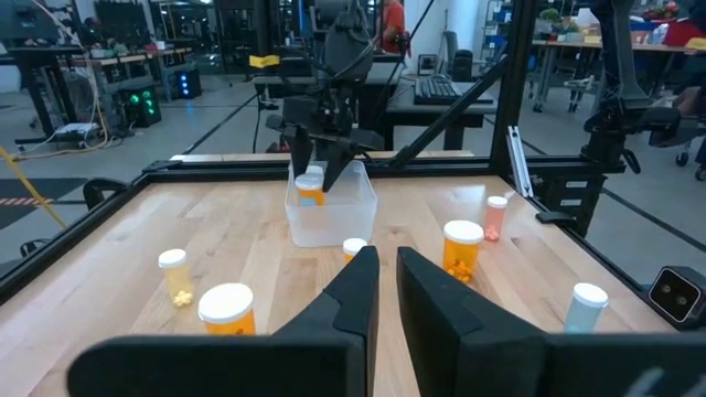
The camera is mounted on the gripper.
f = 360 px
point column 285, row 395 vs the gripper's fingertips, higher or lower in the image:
lower
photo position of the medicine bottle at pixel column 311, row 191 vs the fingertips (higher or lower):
higher
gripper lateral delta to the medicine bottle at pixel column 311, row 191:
8 cm left
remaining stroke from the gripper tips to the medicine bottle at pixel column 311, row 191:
40 cm
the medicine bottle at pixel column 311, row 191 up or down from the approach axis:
down
